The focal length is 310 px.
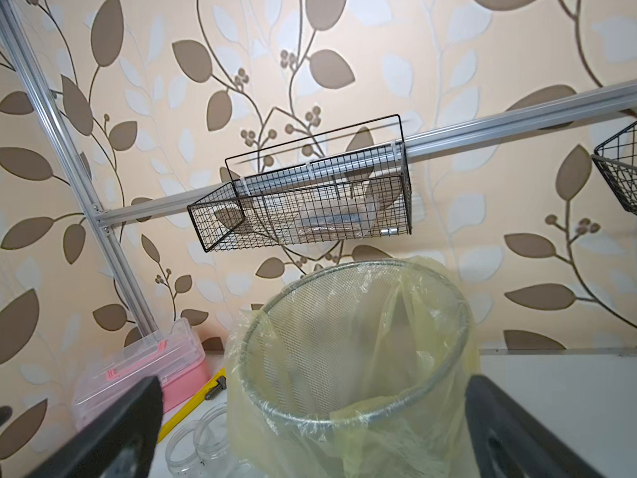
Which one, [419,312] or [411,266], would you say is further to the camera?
[411,266]

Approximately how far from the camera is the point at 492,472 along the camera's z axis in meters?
0.081

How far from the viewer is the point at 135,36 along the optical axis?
640mm

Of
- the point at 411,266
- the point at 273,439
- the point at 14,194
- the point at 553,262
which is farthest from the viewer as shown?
the point at 14,194

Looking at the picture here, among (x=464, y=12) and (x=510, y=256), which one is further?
(x=510, y=256)

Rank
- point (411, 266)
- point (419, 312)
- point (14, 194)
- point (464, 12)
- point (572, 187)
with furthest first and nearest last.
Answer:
point (14, 194) > point (572, 187) > point (464, 12) > point (411, 266) > point (419, 312)

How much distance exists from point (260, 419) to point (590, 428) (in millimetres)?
482

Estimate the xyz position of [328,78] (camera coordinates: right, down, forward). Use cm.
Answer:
(1.8, -27.7, 55.1)

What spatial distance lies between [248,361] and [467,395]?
31.4 cm

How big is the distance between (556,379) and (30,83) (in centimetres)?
129.1

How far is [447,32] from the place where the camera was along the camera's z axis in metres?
0.473

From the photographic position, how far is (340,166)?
22.70 inches

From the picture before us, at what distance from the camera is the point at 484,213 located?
1.829ft

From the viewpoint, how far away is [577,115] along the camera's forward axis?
0.456 m

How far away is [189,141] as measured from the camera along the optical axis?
2.269ft

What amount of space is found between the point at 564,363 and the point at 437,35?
566mm

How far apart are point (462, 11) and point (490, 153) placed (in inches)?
8.36

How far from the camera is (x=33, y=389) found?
2.352 ft

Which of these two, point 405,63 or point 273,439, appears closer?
point 273,439

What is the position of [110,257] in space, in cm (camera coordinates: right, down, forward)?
(-61.5, 5.0, 89.0)

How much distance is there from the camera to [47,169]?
76.4cm

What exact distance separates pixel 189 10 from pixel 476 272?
2.435 feet

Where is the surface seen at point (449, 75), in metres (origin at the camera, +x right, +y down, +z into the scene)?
(0.214, -0.252, 0.494)
